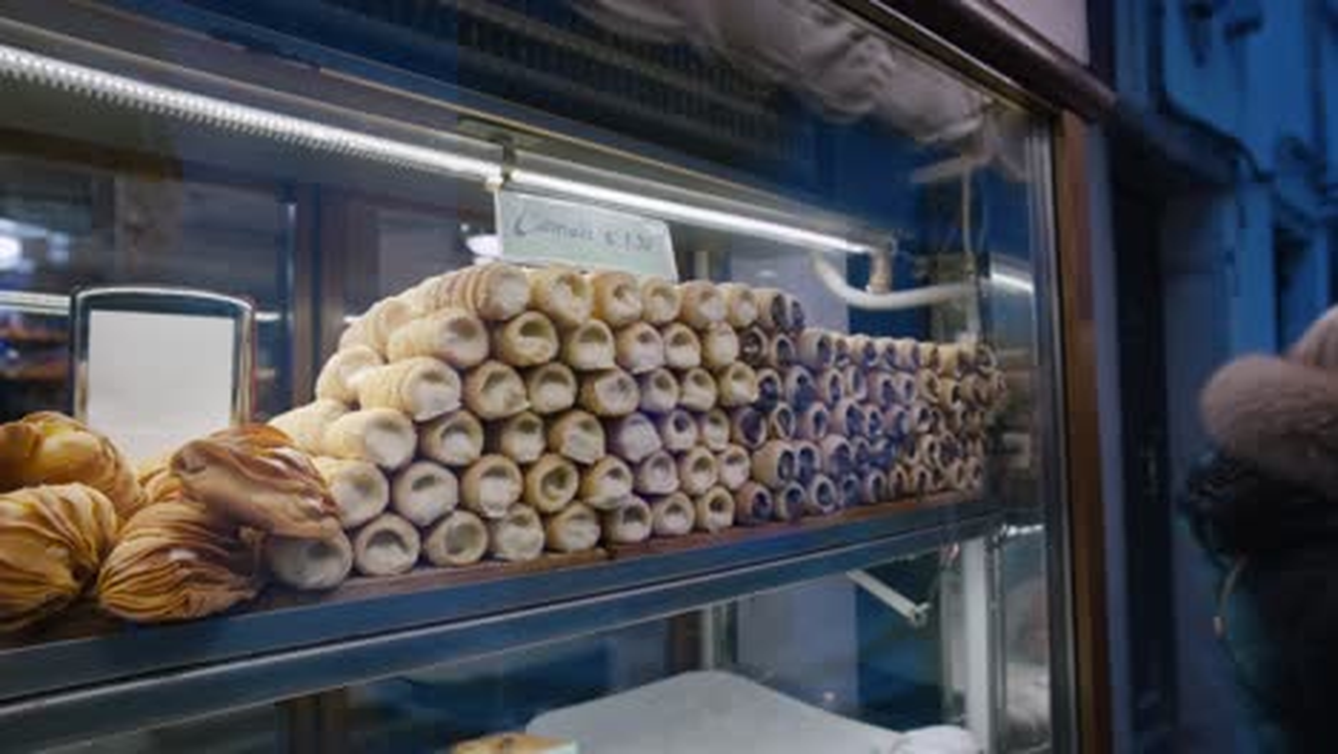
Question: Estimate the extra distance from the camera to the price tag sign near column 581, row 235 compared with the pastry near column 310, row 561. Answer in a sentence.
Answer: Compared with the pastry near column 310, row 561, the price tag sign near column 581, row 235 is farther from the lens by 0.246 m.

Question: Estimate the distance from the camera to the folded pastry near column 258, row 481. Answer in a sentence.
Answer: The picture puts the folded pastry near column 258, row 481 at a depth of 0.629 m.

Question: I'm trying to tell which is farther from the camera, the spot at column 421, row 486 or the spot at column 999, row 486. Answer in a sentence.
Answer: Of the spot at column 421, row 486 and the spot at column 999, row 486, the one farther from the camera is the spot at column 999, row 486.

